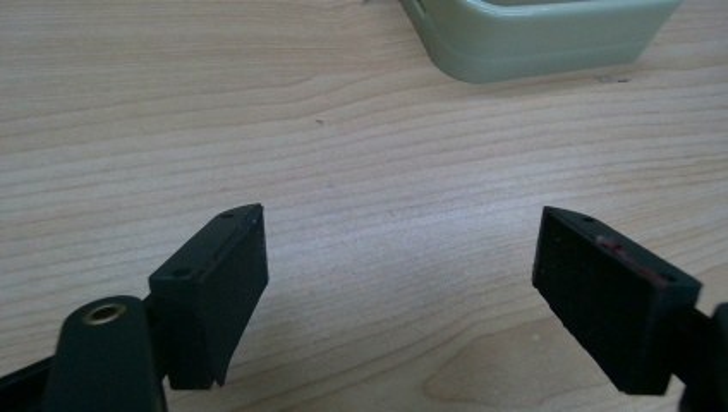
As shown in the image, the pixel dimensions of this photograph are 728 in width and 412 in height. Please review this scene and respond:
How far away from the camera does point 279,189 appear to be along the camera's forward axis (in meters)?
0.135

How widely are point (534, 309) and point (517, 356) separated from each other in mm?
17

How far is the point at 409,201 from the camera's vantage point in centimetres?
13.8

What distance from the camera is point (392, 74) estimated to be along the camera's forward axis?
17.0 centimetres

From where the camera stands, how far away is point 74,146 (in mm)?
134

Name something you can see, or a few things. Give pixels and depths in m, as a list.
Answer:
- green dish [533, 40]: 0.160 m

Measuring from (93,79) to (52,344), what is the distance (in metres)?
0.103

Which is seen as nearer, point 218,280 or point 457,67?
point 218,280

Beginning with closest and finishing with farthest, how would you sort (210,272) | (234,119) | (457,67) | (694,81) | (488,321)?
1. (210,272)
2. (488,321)
3. (234,119)
4. (457,67)
5. (694,81)

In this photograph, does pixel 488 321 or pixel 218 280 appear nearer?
pixel 218 280

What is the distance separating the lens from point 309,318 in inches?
4.50

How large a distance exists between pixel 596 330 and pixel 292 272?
84 millimetres

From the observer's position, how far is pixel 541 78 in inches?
7.07

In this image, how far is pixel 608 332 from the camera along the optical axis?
0.238ft

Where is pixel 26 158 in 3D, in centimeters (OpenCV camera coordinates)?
(-11.8, -1.7, 12.9)

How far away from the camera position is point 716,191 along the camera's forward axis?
158 millimetres

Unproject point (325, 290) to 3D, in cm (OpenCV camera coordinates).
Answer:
(-1.2, 2.7, 11.9)
